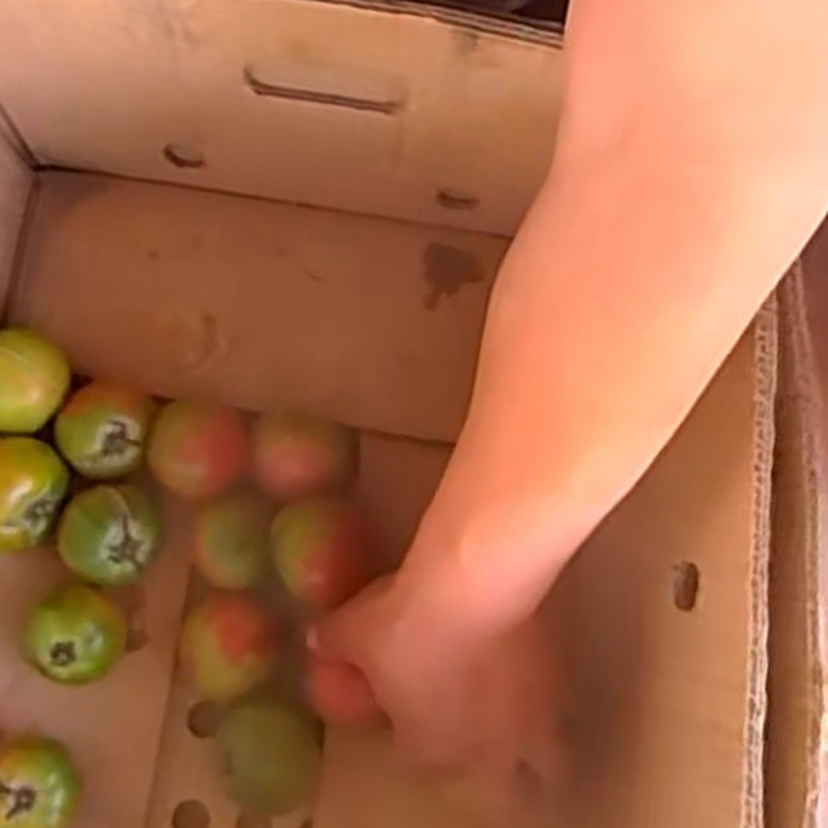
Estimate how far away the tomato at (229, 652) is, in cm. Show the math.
Opposite edges: (228, 590), (228, 701)
Real span ≈ 5.6 cm
Span in the image = 701 − 590 = 111 px
Focal length ≈ 1090 px
Distance = focal length × real span / span in the image = 1090 × 5.6 / 111 = 55.0 cm
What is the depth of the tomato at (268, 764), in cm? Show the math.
Opposite edges: (268, 696), (268, 817)
Real span ≈ 5.8 cm
Span in the image = 817 − 696 = 121 px
Distance = focal length × real span / span in the image = 1090 × 5.8 / 121 = 52.2 cm
